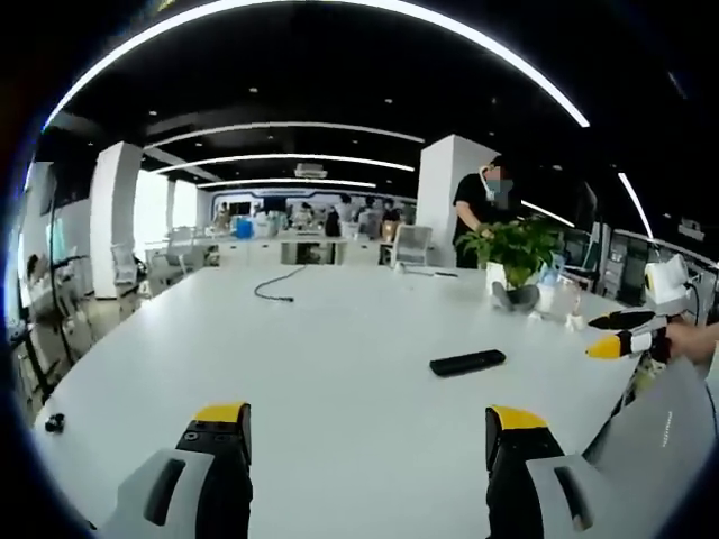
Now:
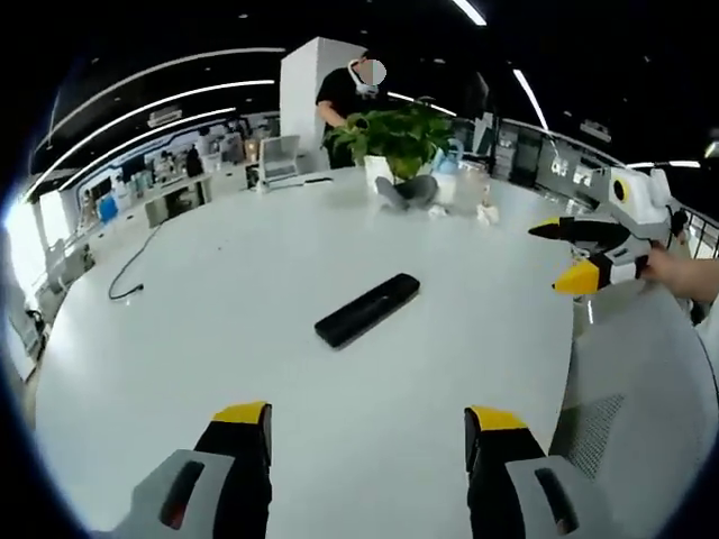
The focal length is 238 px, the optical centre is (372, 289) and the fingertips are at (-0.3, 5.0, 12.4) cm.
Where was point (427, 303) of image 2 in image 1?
[509, 370]
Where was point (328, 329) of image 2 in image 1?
[438, 366]
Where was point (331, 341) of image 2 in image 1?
[439, 373]
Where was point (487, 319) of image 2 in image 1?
[548, 388]
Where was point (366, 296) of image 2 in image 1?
[468, 356]
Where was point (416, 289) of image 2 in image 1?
[503, 360]
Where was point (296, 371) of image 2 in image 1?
[409, 382]
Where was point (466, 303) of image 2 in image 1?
[536, 377]
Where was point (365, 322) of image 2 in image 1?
[464, 369]
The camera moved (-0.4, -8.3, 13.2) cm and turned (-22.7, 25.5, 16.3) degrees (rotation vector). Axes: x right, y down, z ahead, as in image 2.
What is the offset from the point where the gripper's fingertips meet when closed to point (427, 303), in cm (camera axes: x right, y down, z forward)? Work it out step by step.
Match in image 1: (509, 370)
Lens distortion: too large to triangulate
Depth ≈ 30.8 cm
Right of the camera ≈ 7.3 cm
Down from the camera ≈ 1.9 cm
Offset = (right, down, depth) - fingertips = (7.3, 1.9, 30.8) - (-0.3, 5.0, 12.4) = (7.6, -3.1, 18.4) cm
Is that point where the fingertips would close? no
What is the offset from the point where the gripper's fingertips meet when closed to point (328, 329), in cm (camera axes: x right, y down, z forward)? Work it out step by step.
Match in image 1: (438, 366)
Lens distortion: small
Corrected for the turn = (438, 366) rotated by (22.7, -25.5, -16.3) degrees = (334, 263)
Parallax in y = 263 - 329 = -66 px
Pixels from centre = 263 - 289 = -26 px
Depth = (focal length · move down - pixels from centre · move ahead) / parallax = (238 · (-8.3) - (-26) · 13.2) / (-66) = (-1975.4 - (-343.2)) / (-66) = -1632.2 / (-66) = 24.7 cm
Right of the camera = (x - centre x) · depth / focal length = (328 - 372) · 24.7 / 238 = -4.6 cm
Down from the camera = (y - centre y) · depth / focal length = (329 - 289) · 24.7 / 238 = 4.2 cm
Offset = (right, down, depth) - fingertips = (-4.6, 4.2, 24.7) - (-0.3, 5.0, 12.4) = (-4.3, -0.8, 12.3) cm
Is that point where the fingertips would close? no
